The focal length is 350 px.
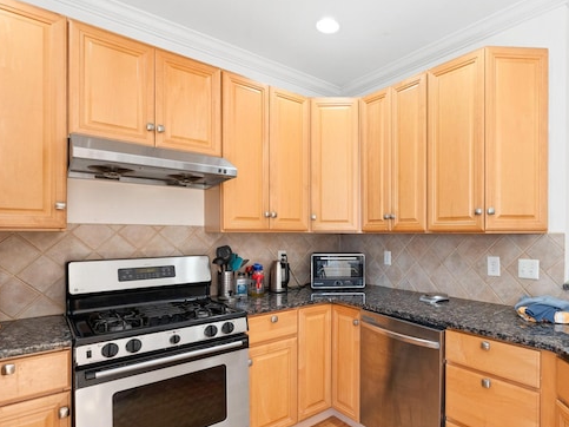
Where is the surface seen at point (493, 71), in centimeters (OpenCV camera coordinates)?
(117, -79, 196)

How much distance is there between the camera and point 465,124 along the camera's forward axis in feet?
6.73

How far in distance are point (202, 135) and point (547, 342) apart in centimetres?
212

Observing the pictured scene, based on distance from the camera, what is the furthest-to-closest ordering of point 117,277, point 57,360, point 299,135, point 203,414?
point 299,135 → point 117,277 → point 203,414 → point 57,360

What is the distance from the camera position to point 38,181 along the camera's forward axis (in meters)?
1.77

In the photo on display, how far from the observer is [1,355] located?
140 centimetres

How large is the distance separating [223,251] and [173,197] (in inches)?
20.0

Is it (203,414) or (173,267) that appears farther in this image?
(173,267)

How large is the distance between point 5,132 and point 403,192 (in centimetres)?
220

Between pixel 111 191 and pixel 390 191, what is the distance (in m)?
1.83

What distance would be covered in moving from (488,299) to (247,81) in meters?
2.17

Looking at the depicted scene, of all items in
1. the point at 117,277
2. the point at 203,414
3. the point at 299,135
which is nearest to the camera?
the point at 203,414

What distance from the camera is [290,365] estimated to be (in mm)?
2248

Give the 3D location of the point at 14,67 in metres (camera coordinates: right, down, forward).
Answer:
(-1.22, -0.65, 1.74)

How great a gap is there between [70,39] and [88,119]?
0.39m

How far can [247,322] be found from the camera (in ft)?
6.72

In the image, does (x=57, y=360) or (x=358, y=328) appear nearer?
(x=57, y=360)

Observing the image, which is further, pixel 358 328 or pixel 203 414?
pixel 358 328

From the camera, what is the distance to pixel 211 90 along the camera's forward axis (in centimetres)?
233

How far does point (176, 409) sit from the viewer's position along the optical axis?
1.73 metres

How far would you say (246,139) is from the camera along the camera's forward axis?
2.47 metres

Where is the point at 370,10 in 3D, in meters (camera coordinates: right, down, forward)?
(0.53, -1.22, 2.20)

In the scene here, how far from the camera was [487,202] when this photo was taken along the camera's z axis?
1.93 metres
